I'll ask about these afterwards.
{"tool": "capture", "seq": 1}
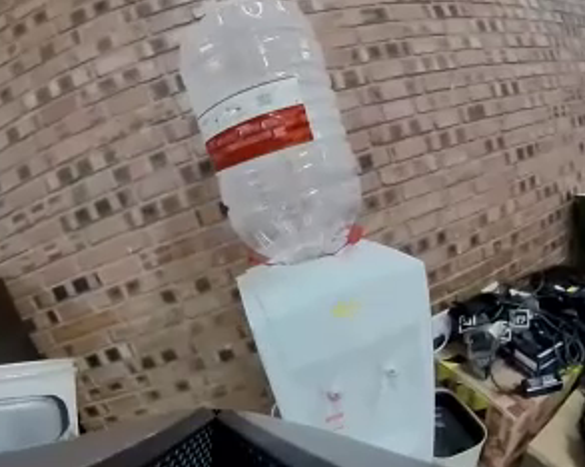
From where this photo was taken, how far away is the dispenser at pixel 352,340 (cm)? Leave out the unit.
46.0
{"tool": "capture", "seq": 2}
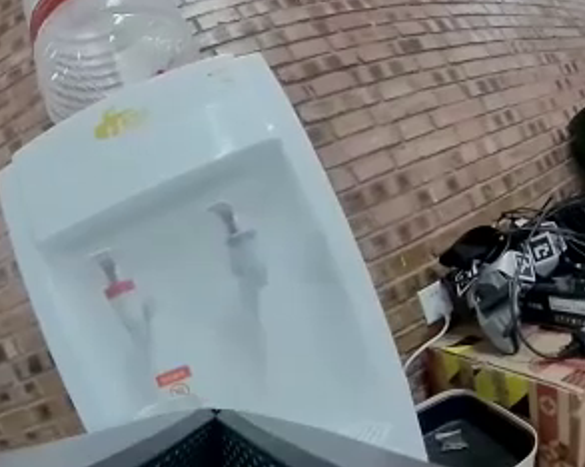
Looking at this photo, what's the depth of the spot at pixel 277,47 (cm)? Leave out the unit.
75.2
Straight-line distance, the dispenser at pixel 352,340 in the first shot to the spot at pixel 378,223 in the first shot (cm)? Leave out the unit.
52.7
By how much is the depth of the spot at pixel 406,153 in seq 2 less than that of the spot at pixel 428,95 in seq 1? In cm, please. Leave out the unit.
13.1
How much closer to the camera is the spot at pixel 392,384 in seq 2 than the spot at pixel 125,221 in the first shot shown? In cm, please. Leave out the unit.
46.2
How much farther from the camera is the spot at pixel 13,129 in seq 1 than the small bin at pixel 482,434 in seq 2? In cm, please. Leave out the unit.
11.8
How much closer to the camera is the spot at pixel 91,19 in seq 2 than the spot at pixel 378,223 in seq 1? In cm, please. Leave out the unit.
63.2
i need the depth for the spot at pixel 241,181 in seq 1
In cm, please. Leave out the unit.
47.1
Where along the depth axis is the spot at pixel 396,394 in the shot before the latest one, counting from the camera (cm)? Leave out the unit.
50.6
